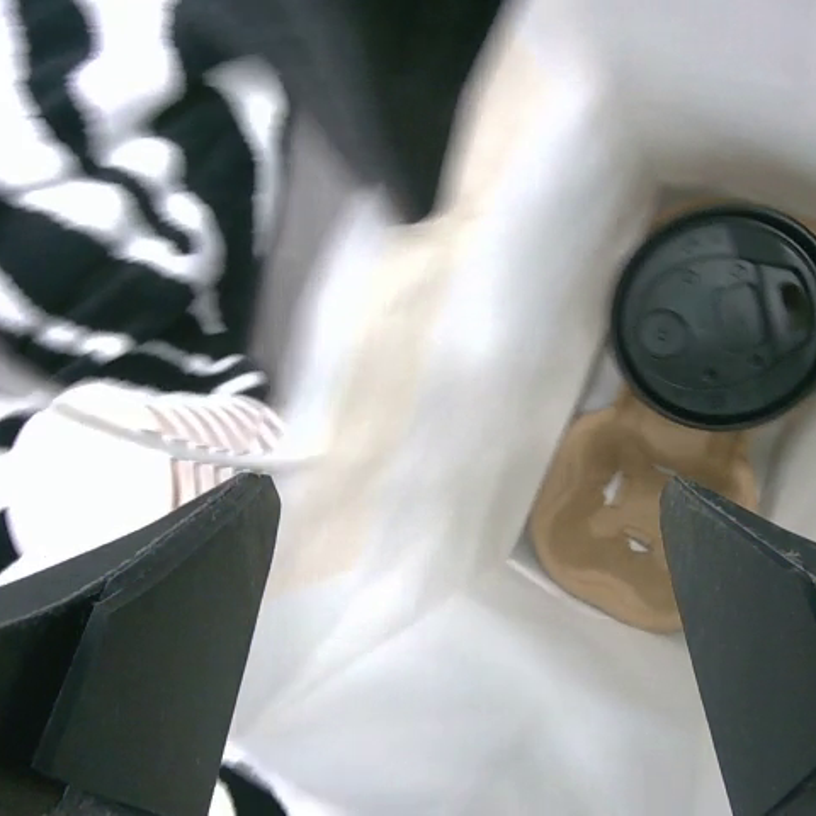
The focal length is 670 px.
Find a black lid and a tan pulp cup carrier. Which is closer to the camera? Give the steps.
Black lid: pixel (728, 305), depth ~ 26.1 cm
Tan pulp cup carrier: pixel (595, 536), depth ~ 36.0 cm
Compare the depths: 26.1 < 36.0
Answer: black lid
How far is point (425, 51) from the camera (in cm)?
11.5
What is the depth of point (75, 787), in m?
0.076
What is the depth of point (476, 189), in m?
0.186
